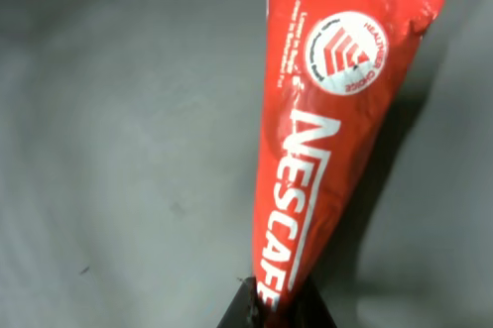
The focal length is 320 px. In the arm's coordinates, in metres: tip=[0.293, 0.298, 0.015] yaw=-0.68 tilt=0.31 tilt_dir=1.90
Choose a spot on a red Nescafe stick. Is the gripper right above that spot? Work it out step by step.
Red Nescafe stick: at (342, 43)
Where the gripper would land: (277, 292)
Offset right in the image ≈ 0.017 m
Offset up in the image ≈ 0.066 m
Image right, in the arm's axes = (cos(yaw), sin(yaw)) = (cos(-0.68), sin(-0.68)) = (0.778, -0.629)
Image up, in the arm's axes = (-sin(yaw), cos(yaw)) = (0.629, 0.778)
Move = offset right · image right + offset up · image up = 0.017 · (0.778, -0.629) + 0.066 · (0.629, 0.778) = (0.055, 0.041) m
Target = tip + move = (0.293, 0.298) + (0.055, 0.041) = (0.348, 0.339) m
Length of the move = √(0.055² + 0.041²) = 0.069 m
Lined up (within 0.02 m)? 0.069 ≥ 0.02, so no
